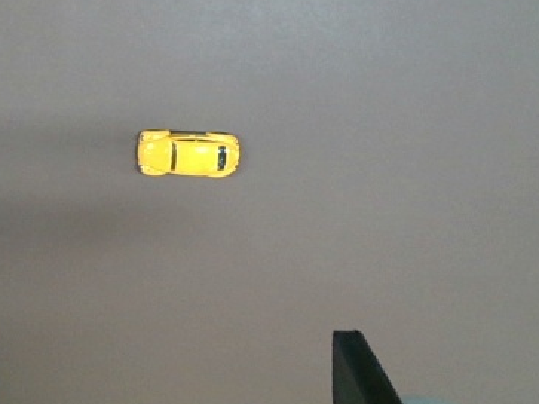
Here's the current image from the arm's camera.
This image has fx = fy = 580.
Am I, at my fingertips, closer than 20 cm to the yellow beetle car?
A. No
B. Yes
A.
